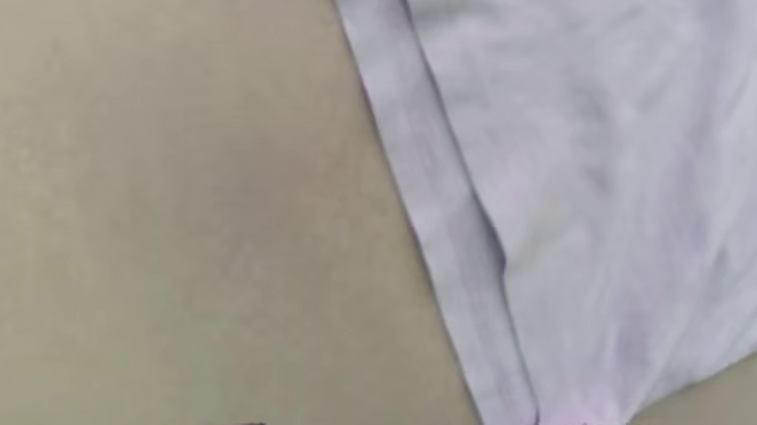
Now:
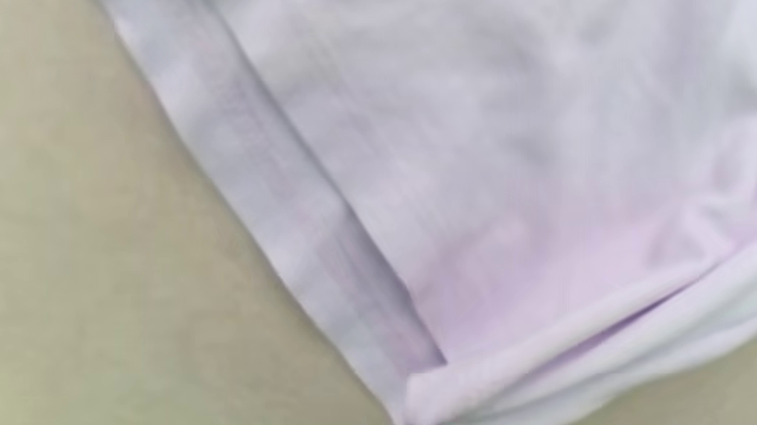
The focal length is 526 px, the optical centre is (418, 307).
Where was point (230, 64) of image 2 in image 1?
[418, 73]
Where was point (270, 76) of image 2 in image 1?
[443, 87]
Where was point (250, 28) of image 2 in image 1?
[436, 51]
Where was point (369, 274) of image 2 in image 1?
[477, 247]
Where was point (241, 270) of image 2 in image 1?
[387, 223]
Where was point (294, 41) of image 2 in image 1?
[463, 68]
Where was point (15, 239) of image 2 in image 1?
[208, 157]
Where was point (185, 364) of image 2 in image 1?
[316, 296]
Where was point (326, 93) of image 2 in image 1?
[476, 108]
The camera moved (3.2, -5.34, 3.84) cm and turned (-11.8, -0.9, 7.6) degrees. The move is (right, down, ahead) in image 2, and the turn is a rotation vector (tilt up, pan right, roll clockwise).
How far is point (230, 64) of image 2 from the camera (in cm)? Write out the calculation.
Same point in image 1: (418, 73)
Lens distortion: too large to triangulate
Depth ≈ 10.4 cm
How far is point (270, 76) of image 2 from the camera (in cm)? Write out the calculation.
Same point in image 1: (443, 87)
Lens distortion: too large to triangulate
Depth ≈ 10.7 cm
